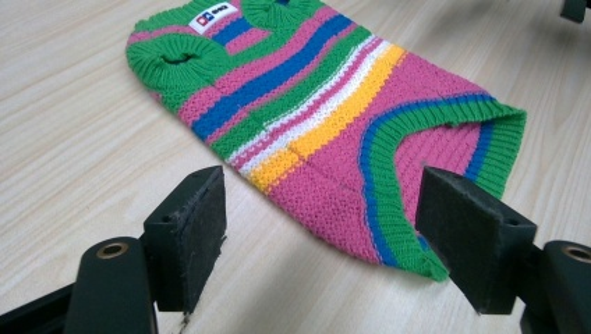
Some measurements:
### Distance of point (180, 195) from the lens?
About 80 mm

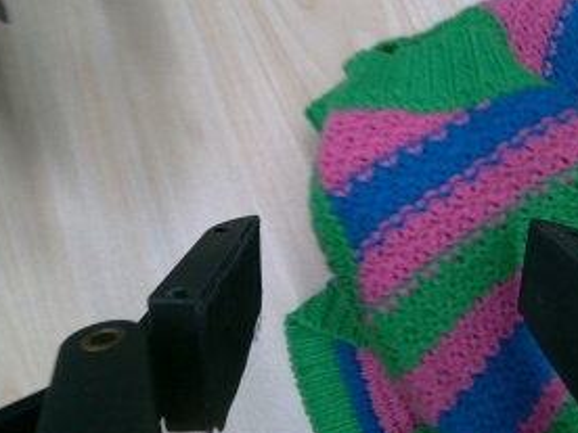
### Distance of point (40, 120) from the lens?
About 214 mm

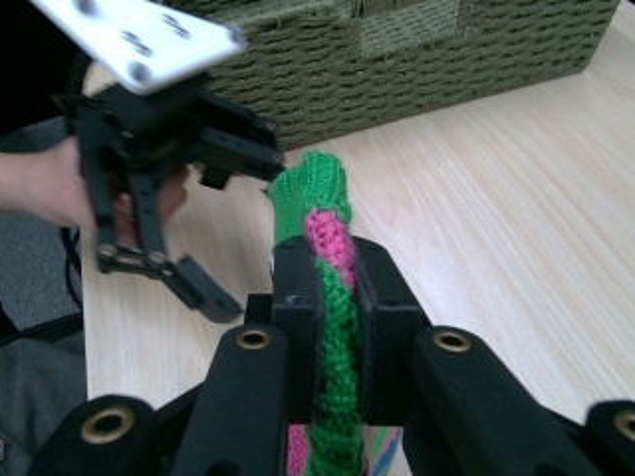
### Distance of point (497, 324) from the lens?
About 286 mm

